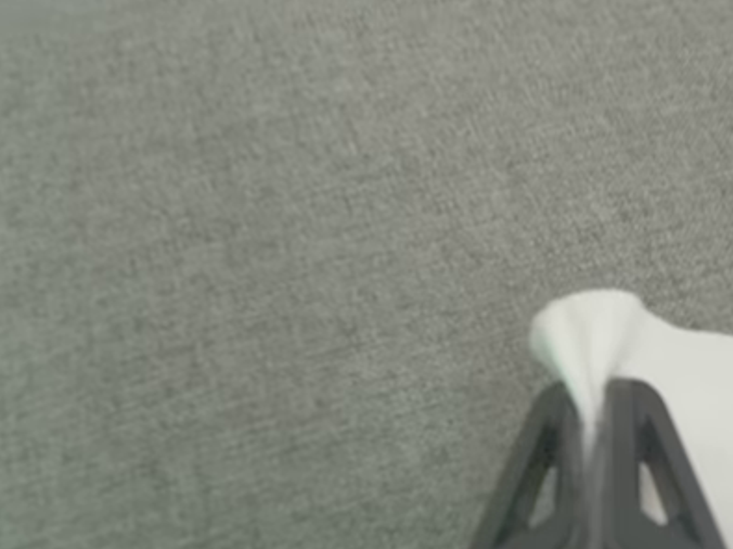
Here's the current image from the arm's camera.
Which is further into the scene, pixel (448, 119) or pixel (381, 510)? pixel (448, 119)
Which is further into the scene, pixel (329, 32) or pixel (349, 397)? pixel (329, 32)
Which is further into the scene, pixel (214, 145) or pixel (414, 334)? pixel (214, 145)
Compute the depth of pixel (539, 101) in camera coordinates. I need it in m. 0.158
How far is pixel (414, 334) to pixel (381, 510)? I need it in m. 0.027
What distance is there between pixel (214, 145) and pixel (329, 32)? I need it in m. 0.033
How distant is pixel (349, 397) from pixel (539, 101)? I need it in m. 0.065
